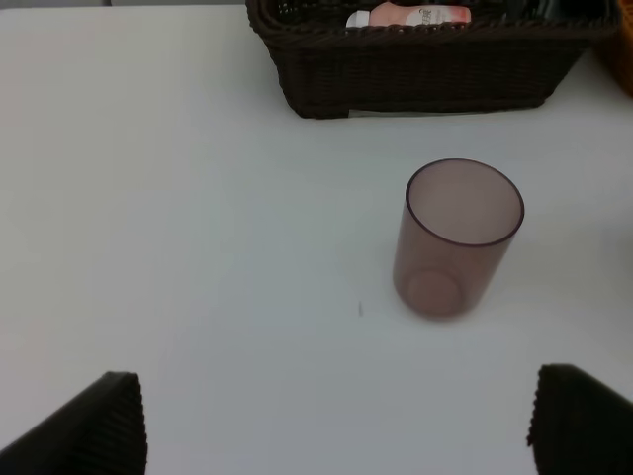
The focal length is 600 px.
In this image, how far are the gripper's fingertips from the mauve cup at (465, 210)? 28.5 cm.
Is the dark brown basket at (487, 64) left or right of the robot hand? Right.
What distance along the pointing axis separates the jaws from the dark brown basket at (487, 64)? 40.4 cm.
